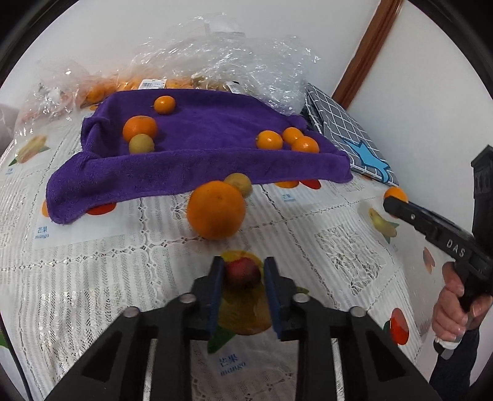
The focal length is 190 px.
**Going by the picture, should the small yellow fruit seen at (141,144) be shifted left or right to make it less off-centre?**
Right

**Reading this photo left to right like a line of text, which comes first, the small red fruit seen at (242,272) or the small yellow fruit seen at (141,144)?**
The small yellow fruit

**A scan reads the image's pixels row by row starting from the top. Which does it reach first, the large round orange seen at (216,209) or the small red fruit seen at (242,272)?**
The large round orange

